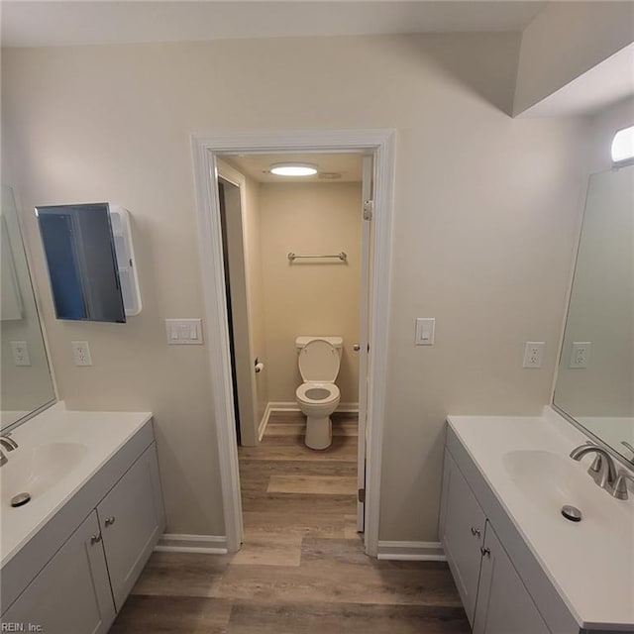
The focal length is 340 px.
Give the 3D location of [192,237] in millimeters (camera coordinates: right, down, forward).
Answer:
(-548, -351, 1488)

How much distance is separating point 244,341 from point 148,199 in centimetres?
138

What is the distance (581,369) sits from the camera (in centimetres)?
146

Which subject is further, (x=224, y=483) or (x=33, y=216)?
(x=224, y=483)

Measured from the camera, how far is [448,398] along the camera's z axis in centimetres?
164

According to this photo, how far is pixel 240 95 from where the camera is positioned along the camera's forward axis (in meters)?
1.36

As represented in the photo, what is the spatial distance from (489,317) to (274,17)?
4.77 feet

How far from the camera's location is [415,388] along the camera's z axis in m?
1.62

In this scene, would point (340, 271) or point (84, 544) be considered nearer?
point (84, 544)

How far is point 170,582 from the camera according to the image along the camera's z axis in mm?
1732

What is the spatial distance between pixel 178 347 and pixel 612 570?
1.70 metres

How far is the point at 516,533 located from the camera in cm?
106

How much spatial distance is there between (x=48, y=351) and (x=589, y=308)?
2.45 m

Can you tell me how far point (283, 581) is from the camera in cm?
173

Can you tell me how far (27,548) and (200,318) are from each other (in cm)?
94

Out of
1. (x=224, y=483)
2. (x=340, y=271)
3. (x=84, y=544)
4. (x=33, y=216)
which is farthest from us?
(x=340, y=271)

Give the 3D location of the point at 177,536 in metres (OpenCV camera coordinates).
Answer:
(-0.78, 1.23, 1.90)

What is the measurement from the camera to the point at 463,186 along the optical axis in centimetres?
140

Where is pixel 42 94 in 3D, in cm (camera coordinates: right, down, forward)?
(-112, -91, 138)

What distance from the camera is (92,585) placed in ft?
4.26

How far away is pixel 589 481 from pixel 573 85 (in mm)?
1353

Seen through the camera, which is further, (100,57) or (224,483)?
(224,483)

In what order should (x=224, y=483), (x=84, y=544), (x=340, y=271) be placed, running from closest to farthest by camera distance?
1. (x=84, y=544)
2. (x=224, y=483)
3. (x=340, y=271)
